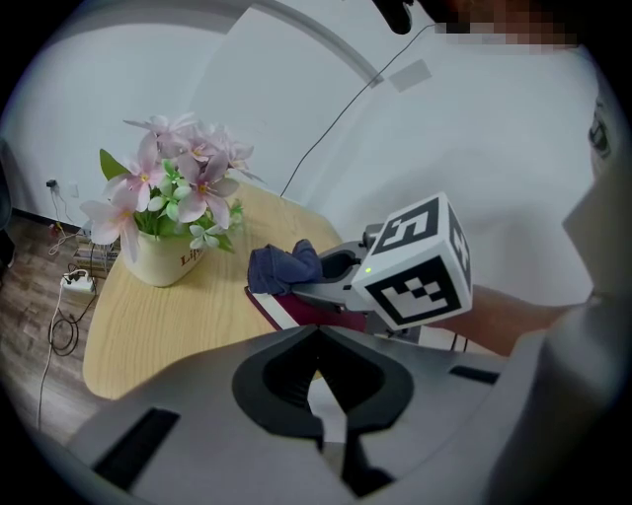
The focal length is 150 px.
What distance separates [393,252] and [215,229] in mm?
138

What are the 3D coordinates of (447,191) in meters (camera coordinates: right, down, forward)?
(0.387, -0.179, 0.337)

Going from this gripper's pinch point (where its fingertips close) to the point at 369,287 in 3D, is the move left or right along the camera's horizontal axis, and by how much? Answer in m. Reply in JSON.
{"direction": "right", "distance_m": 0.028}

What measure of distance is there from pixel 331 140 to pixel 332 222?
1.356ft

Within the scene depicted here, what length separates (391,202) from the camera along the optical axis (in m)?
0.489

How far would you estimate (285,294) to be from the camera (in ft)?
0.633

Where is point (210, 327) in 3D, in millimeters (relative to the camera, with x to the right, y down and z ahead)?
(-133, 95, 153)

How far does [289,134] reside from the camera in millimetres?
561

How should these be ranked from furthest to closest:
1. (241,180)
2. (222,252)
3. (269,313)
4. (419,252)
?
(241,180)
(222,252)
(269,313)
(419,252)

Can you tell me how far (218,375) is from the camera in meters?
0.039

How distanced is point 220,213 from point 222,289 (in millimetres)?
131

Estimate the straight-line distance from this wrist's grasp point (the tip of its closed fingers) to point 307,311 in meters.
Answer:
0.107

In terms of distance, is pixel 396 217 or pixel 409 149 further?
pixel 409 149

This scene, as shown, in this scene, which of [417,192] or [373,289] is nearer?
[373,289]

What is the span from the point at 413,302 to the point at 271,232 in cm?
35.2

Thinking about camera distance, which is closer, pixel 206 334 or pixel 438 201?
pixel 438 201

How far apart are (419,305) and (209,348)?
21.6 centimetres

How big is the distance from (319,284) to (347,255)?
0.173 feet

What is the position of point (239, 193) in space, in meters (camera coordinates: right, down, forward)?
(-0.240, -0.184, 0.419)

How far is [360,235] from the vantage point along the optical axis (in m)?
0.582

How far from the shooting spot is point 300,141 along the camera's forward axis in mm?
596

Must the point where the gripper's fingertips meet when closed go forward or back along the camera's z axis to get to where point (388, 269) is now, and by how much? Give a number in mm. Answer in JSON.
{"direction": "back", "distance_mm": 26}

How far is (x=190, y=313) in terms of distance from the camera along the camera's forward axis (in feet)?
0.485

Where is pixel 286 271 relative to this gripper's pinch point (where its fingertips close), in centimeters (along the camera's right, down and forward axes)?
(-4.2, -3.1, 6.1)

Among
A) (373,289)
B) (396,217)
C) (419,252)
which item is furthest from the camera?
(396,217)

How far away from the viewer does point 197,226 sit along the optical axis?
9.8 centimetres

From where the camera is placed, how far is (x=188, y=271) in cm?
17.6
